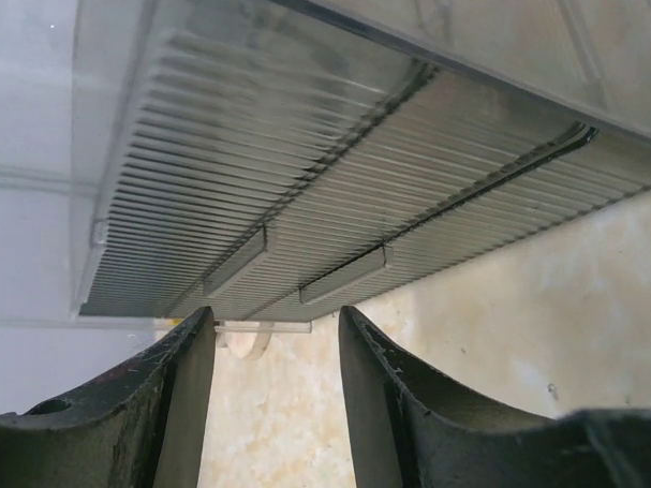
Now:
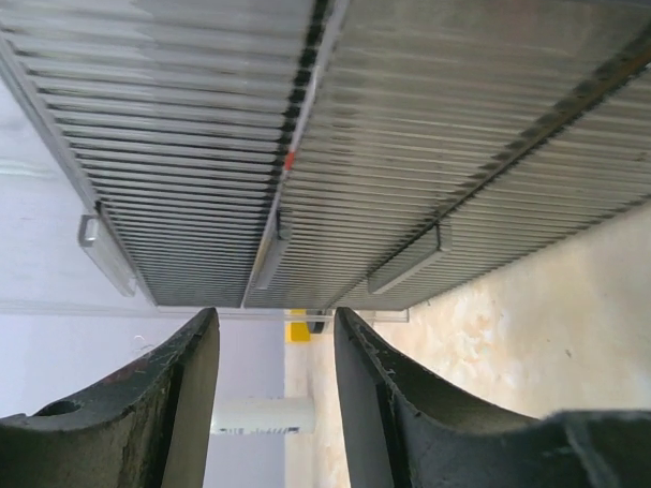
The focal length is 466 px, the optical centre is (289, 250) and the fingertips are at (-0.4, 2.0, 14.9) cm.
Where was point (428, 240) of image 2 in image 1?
[372, 258]
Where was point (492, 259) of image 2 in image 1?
[406, 276]
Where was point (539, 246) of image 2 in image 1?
[445, 266]
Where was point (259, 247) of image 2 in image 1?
[226, 260]
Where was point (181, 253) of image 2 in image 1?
[145, 264]
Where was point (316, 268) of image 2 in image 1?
[259, 281]
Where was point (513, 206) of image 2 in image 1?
[442, 234]
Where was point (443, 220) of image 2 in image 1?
[388, 242]
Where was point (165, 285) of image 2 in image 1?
[105, 294]
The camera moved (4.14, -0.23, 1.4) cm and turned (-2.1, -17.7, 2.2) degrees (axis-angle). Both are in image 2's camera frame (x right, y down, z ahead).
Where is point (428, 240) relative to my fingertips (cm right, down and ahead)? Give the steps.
Match in image 1: (372, 258)
Lens distortion: small
Without the rotation = (372, 258) rotated by (2.1, 17.7, -2.2) degrees = (535, 234)
Disparity in x = 535 - 428 = 107 px
Pixels from centre = 535 - 289 = 246 px
Depth = (focal length * move right - pixels from centre * move ahead) / disparity = (466 * 4.14 - 246 * 1.4) / 107 = (1929.24 - 344.4) / 107 = 1584.84 / 107 = 14.8 cm
Right of the camera = (x - centre x) * depth / focal length = (428 - 289) * 14.8 / 466 = 4.4 cm
Down from the camera = (y - centre y) * depth / focal length = (240 - 250) * 14.8 / 466 = -0.3 cm
From the fingertips = (right, down, depth) - fingertips = (4.4, -0.3, 14.8) - (-0.4, 2.0, 14.9) = (4.8, -2.3, -0.1) cm
Between the fingers? no
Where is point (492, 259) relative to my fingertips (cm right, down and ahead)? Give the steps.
Match in image 1: (406, 276)
Lens distortion: small
Without the rotation = (406, 276) rotated by (2.1, 17.7, -2.2) degrees = (578, 253)
Disparity in x = 578 - 492 = 86 px
Pixels from centre = 578 - 289 = 289 px
Depth = (focal length * move right - pixels from centre * move ahead) / disparity = (466 * 4.14 - 289 * 1.4) / 86 = (1929.24 - 404.6) / 86 = 1524.64 / 86 = 17.7 cm
Right of the camera = (x - centre x) * depth / focal length = (492 - 289) * 17.7 / 466 = 7.7 cm
Down from the camera = (y - centre y) * depth / focal length = (259 - 250) * 17.7 / 466 = 0.3 cm
From the fingertips = (right, down, depth) - fingertips = (7.7, 0.3, 17.7) - (-0.4, 2.0, 14.9) = (8.1, -1.7, 2.8) cm
Between the fingers? no
